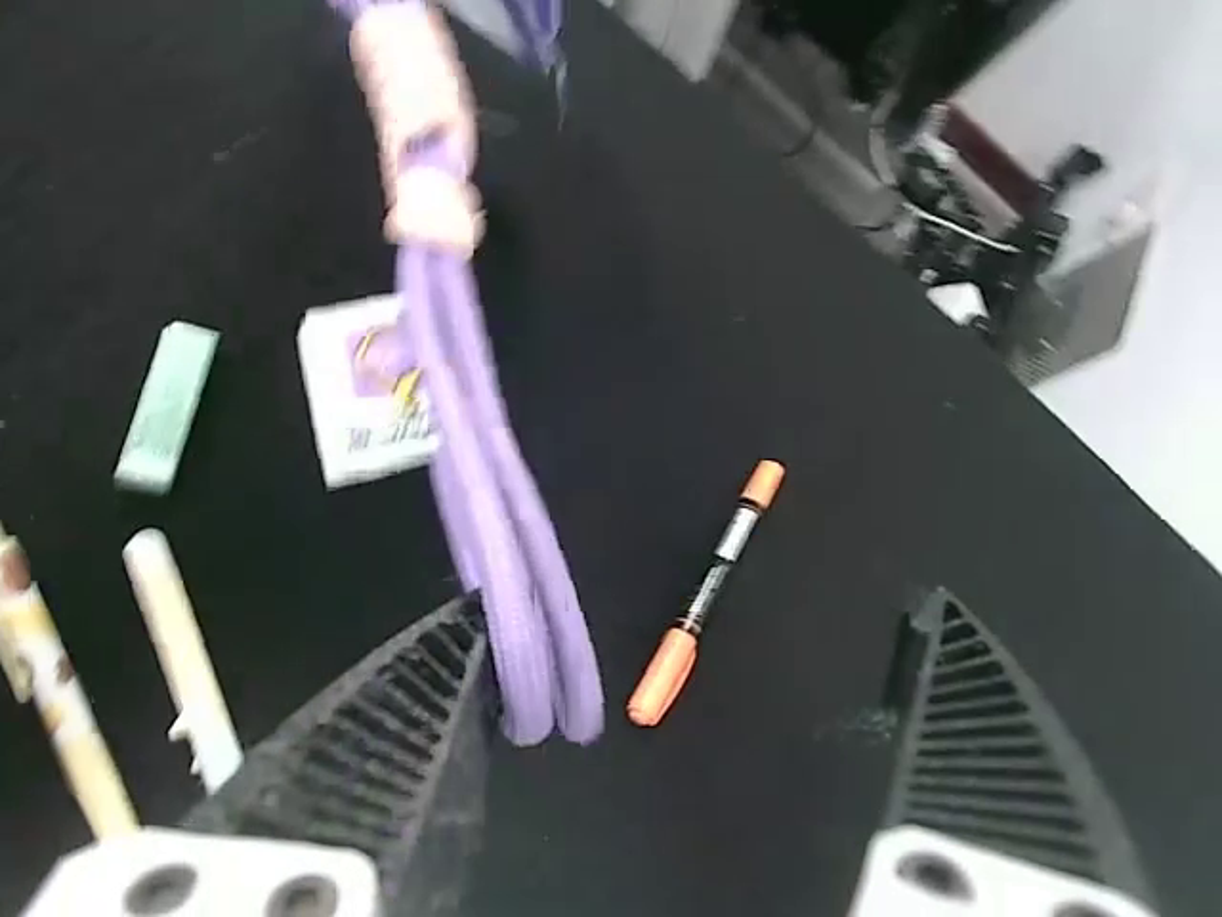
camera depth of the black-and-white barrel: 362 millimeters.
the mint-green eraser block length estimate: 63 millimeters.
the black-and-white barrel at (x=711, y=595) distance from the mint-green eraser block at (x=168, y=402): 221 millimeters.
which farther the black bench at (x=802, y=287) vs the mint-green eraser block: The black bench.
